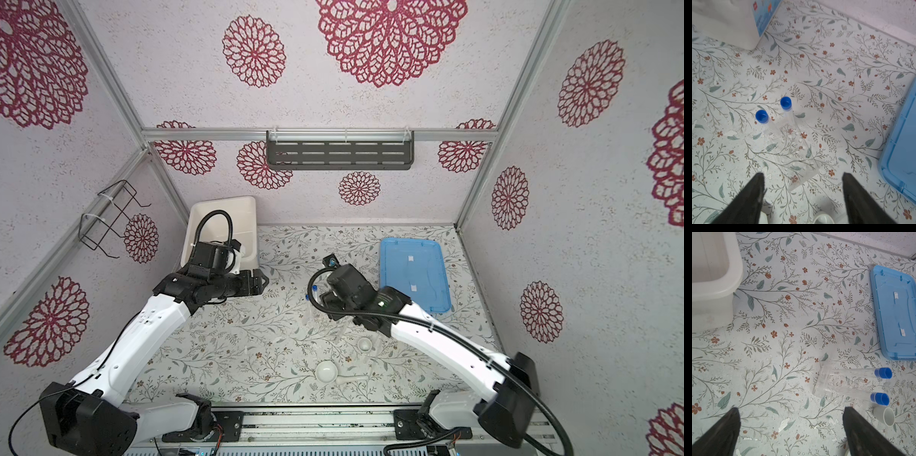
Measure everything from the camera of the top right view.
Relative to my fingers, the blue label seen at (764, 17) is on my left.
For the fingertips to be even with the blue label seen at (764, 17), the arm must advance 39.8 centimetres.
